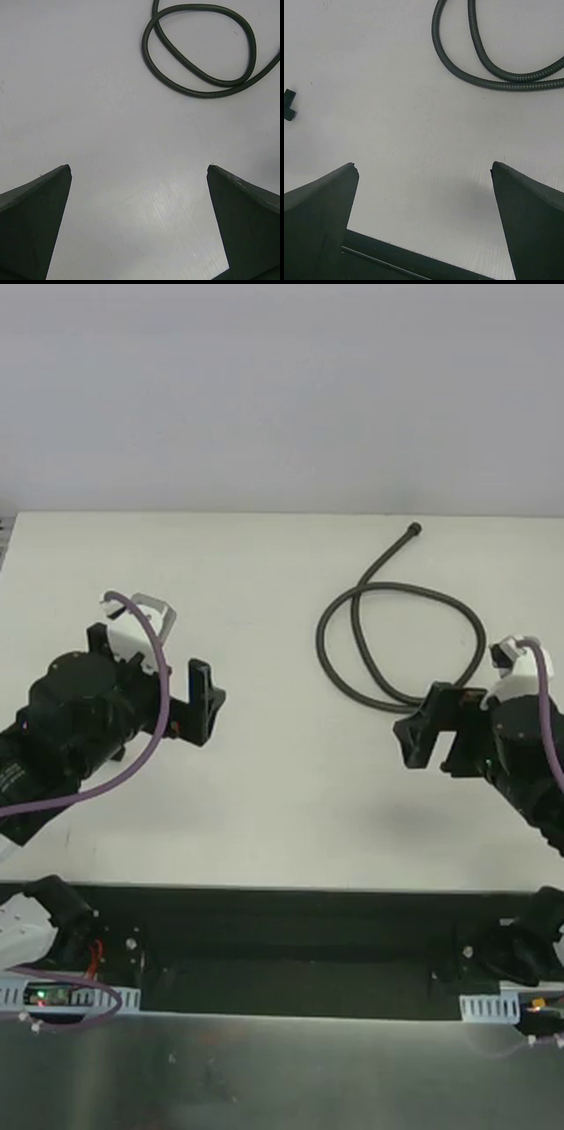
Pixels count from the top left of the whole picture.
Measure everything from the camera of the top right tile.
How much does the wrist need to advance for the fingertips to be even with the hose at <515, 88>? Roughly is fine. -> around 20 centimetres
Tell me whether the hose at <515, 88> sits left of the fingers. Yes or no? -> no
